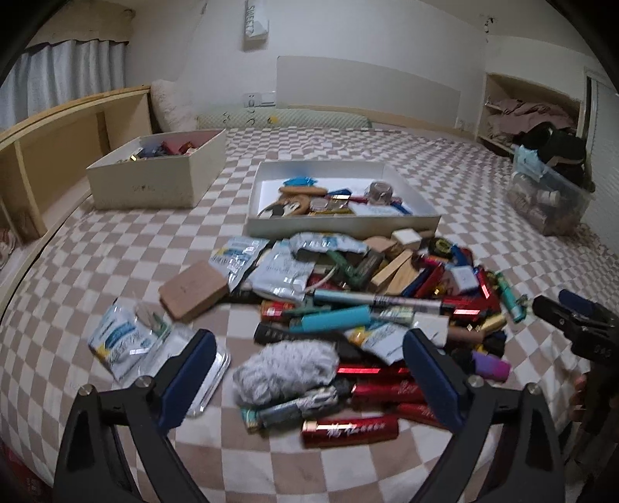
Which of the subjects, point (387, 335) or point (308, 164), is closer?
point (387, 335)

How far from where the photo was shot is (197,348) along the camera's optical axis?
91 mm

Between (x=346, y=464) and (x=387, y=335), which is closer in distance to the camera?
(x=346, y=464)

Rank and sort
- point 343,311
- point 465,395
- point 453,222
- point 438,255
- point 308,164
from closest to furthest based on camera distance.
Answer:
point 465,395, point 343,311, point 438,255, point 453,222, point 308,164

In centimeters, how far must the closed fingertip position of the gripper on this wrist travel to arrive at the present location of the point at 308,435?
9.6

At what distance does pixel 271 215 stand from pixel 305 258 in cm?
13.1

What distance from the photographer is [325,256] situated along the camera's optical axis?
0.292 meters

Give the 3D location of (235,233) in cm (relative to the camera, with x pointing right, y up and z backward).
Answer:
(-11.7, 5.2, -37.5)

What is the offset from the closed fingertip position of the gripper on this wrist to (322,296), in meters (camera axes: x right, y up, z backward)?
(0.016, 0.002, -0.112)

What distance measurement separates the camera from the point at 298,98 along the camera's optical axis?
1047mm

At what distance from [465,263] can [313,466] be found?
1.042 ft

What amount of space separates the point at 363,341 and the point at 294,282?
99mm

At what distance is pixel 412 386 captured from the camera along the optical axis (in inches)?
6.77

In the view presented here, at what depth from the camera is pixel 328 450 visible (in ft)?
0.474

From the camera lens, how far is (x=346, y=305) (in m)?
0.242

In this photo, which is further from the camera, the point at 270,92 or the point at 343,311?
the point at 270,92

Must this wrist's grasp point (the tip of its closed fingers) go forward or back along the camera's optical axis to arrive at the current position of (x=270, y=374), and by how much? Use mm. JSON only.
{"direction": "forward", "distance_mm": 35}

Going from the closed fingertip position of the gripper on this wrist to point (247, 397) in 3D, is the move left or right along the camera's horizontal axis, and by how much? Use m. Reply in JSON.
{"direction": "left", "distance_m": 0.046}

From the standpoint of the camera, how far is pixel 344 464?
13.4 cm

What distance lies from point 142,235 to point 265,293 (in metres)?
0.281

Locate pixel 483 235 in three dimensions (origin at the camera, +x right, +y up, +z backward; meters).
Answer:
(0.370, 0.063, -0.397)

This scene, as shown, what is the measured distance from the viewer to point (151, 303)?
240mm

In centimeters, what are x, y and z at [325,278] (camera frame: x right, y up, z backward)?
(2.0, -1.5, -26.1)

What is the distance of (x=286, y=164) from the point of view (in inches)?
20.74

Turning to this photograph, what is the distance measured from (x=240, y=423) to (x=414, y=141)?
125.4 centimetres

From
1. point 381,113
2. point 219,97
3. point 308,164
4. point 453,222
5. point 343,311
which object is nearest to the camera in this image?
point 343,311

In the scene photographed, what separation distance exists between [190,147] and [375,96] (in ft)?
3.549
